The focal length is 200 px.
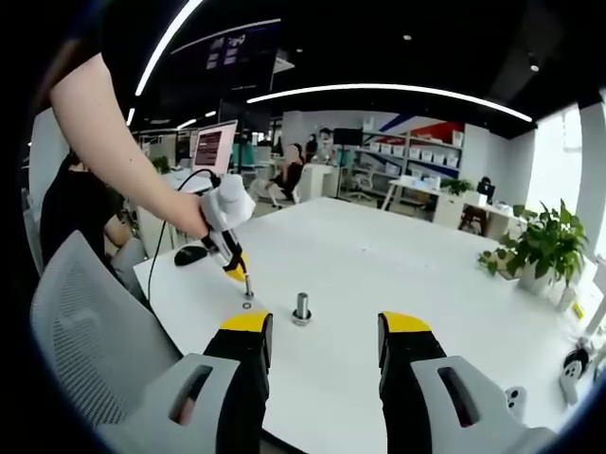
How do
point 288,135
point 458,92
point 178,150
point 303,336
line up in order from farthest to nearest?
point 288,135 > point 178,150 > point 458,92 > point 303,336

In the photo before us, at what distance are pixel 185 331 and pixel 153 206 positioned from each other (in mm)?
228

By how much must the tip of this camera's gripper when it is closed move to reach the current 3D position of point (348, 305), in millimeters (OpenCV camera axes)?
(52, 114, 270)

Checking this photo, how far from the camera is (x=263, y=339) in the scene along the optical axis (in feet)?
0.253

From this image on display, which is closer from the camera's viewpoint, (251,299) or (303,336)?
(303,336)

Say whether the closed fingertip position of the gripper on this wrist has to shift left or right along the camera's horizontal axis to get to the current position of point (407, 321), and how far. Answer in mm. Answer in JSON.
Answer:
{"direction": "right", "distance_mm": 35}

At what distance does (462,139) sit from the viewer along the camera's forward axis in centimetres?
362.9

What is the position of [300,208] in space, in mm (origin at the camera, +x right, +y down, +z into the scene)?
(-95, -91, 1038)

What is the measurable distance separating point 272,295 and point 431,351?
38.9cm

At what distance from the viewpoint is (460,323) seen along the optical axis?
0.330 metres

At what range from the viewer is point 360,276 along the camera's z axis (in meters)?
0.507

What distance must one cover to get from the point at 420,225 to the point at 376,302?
0.714m

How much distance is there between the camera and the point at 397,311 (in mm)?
382

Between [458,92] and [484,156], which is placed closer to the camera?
[458,92]

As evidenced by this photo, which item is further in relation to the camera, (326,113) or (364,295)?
(326,113)

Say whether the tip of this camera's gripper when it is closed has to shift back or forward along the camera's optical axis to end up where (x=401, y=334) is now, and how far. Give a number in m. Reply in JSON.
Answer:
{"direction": "back", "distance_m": 0.049}

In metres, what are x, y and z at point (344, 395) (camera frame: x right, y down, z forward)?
(0.036, 0.242, 0.206)

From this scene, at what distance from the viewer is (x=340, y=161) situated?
3.908 m

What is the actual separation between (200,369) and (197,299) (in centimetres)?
39.0

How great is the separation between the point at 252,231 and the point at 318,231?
0.253 metres

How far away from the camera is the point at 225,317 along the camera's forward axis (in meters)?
0.328

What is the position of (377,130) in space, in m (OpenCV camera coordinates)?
(1.608, -2.617, 4.906)

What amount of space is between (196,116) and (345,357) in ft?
18.587

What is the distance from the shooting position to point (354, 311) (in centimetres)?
38.3

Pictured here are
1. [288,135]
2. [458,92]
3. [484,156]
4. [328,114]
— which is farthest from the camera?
[288,135]

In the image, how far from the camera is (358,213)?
3.489 ft

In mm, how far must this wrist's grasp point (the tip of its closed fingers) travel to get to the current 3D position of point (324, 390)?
200
